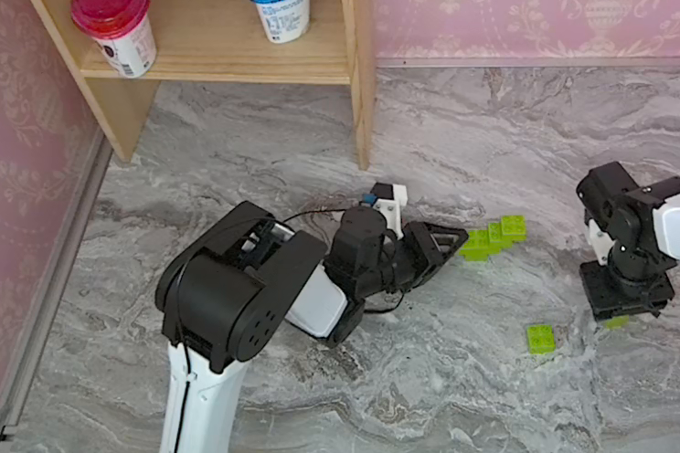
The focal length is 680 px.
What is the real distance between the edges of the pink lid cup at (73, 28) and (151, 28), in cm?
9.0
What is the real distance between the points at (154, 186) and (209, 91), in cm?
20.6
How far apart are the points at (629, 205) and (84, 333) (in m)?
0.728
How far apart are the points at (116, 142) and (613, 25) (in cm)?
85.2
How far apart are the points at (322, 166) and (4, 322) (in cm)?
48.9
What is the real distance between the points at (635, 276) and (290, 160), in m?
0.571
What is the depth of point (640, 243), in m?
0.710
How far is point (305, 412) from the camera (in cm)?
85.1
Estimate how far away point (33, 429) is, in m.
0.842
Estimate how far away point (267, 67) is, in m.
0.940
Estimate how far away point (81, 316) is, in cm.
93.3
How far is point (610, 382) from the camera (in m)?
0.869
